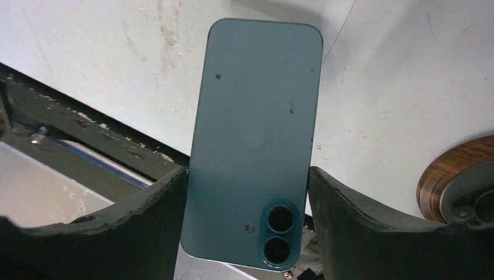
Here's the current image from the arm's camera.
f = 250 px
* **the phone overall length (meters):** 0.146
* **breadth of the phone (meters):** 0.070
